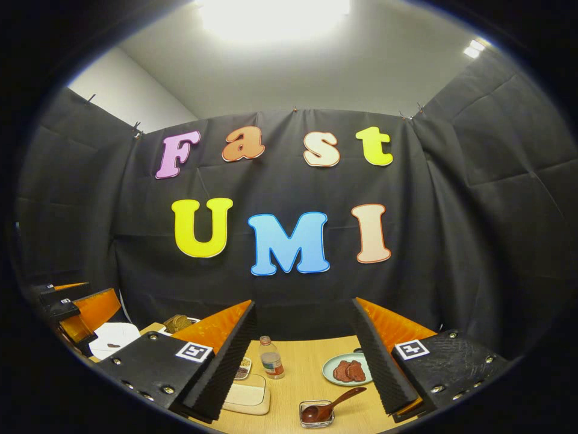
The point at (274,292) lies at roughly 79.5 centimeters from the camera.
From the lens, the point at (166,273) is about 80.4 centimeters away.
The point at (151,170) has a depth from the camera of 86.4 centimeters.
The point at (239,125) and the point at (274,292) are 101.9 centimeters apart.
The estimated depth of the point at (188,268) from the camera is 81.7 centimeters.
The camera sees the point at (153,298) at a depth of 76.6 centimeters.
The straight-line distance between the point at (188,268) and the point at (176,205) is 35.5 centimeters.
